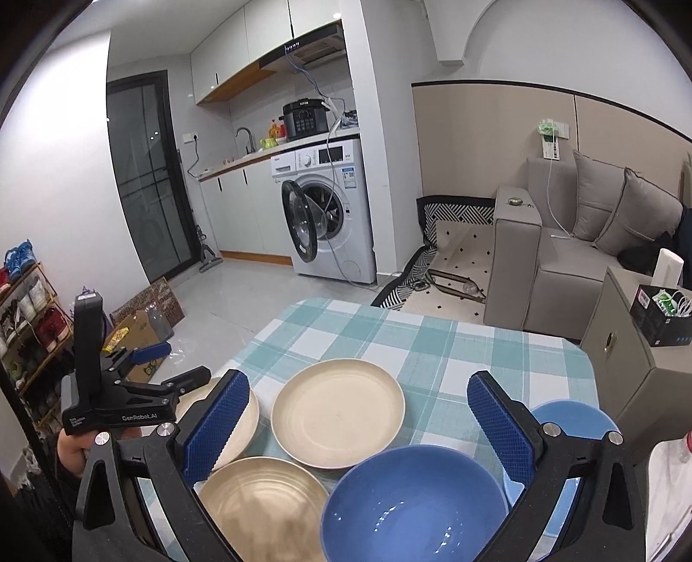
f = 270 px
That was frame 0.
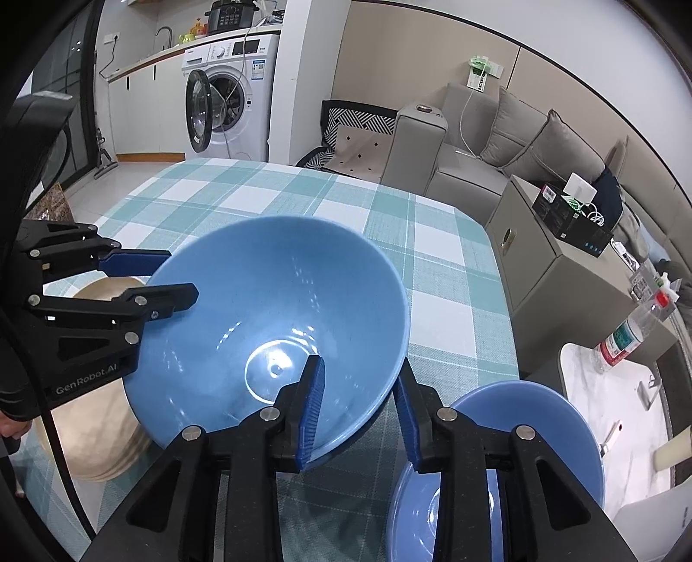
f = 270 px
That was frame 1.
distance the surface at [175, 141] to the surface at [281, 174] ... 1.65 m
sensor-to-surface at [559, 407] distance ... 0.14 m
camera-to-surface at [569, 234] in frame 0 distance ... 1.05 m
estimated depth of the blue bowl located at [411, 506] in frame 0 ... 0.23 m
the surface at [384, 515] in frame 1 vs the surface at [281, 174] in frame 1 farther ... The surface at [281, 174] in frame 1
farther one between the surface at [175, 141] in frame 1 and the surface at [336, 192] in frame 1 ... The surface at [175, 141] in frame 1
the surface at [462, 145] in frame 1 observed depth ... 1.27 m
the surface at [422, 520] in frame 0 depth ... 0.21 m
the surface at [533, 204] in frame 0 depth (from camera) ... 0.92 m
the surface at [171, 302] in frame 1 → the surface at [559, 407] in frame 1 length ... 0.26 m
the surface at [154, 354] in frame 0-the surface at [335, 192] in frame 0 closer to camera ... The surface at [154, 354] in frame 0
